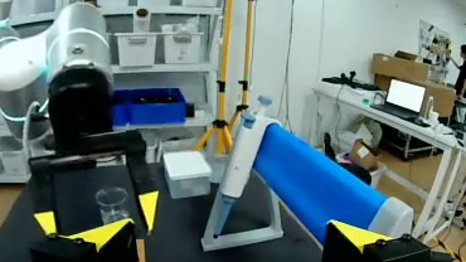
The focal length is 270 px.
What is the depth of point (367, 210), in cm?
18.1
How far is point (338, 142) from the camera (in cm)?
278.9
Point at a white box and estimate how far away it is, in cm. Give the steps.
Location: (189, 170)
Endpoints: (166, 177), (210, 169)
Size in pixels = sqrt((210 - 166)^2 + (177 - 169)^2) = 45 px
Physical size ≈ 10.7 cm
Distance = focal length * physical size / size in pixels = 270 * 10.7 / 45 = 64.2 cm
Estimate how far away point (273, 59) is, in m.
2.578
